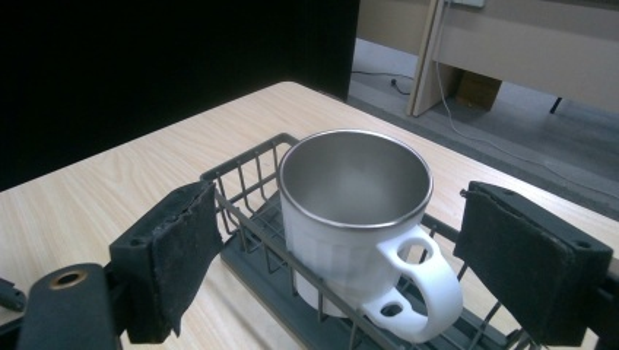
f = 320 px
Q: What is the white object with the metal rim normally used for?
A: Holding drinks
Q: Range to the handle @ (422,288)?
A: 14.2 cm.
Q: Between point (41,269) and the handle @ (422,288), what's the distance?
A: 34.7 cm.
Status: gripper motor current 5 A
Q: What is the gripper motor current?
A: The gripper motor current is 5 A.
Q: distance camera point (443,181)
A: 39.7 cm.
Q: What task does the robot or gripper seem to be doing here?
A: It seems to be handling a mug at a small wire basket.
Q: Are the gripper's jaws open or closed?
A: Open
